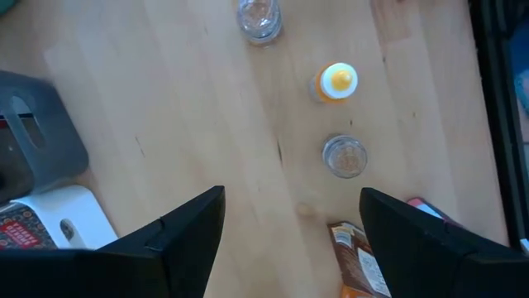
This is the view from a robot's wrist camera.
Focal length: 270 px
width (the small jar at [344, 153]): 4.7 centimetres
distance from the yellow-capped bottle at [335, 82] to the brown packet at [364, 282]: 16.8 centimetres
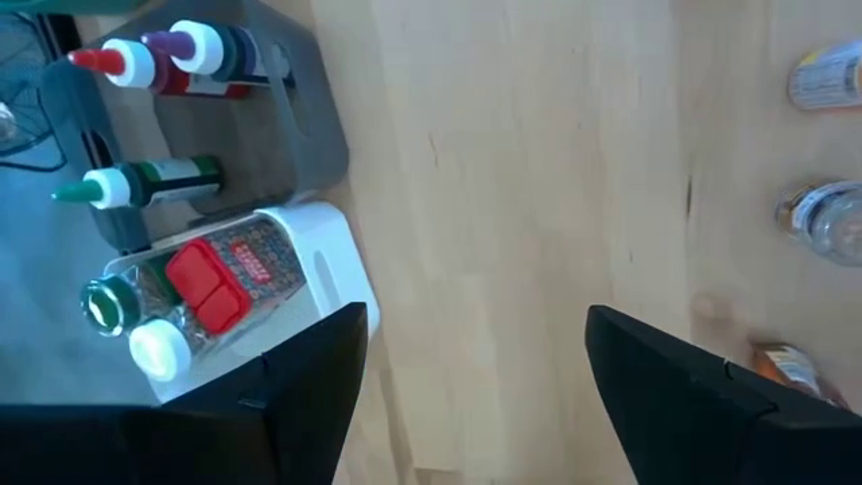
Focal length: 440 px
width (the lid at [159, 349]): 3.9 centimetres
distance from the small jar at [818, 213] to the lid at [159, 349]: 41.2 centimetres
